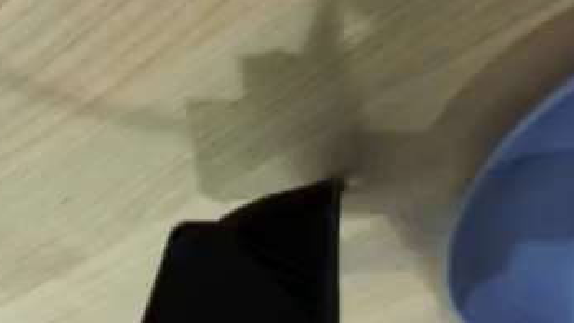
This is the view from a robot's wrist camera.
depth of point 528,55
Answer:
17.1 centimetres
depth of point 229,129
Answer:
18.9 centimetres
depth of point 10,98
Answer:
18.4 centimetres
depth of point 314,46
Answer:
17.1 centimetres
